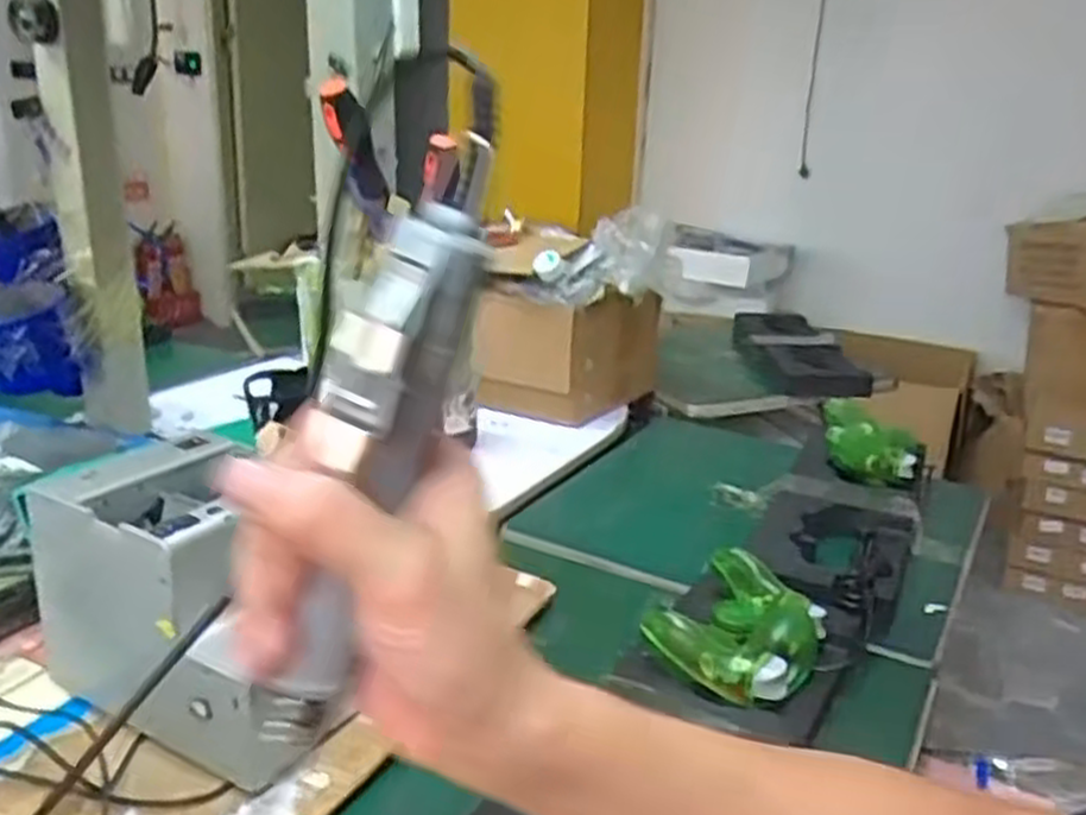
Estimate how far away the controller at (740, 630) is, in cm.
64.7
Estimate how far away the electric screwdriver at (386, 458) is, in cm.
28.4
